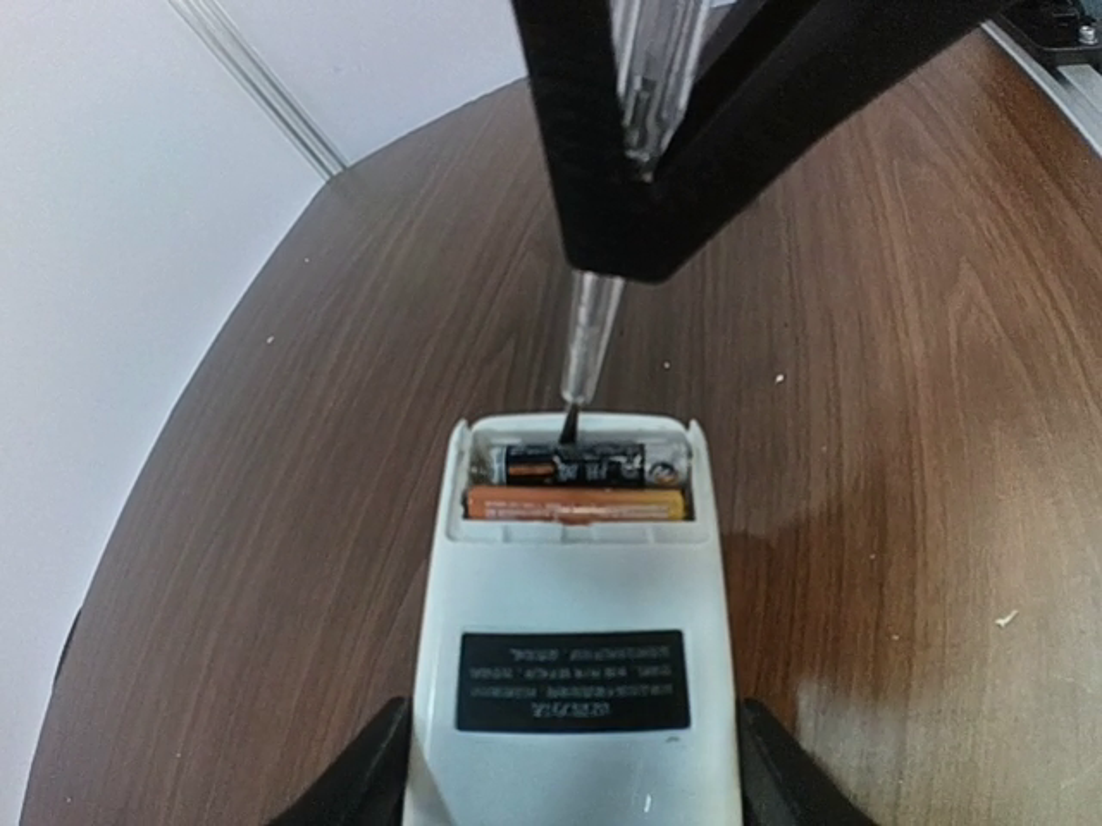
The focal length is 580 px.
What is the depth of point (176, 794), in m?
0.200
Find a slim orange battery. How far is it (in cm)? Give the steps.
Position in the image: (575, 506)
Opposite edges: (467, 503), (684, 508)
Apparent size = √((684 - 467)² + (508 - 503)²) = 217 px
Actual size ≈ 4.2 cm
Distance = focal length × actual size / apparent size = 580 × 4.2 / 217 = 11.2 cm
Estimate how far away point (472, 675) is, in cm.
8.7
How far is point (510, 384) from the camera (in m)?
0.240
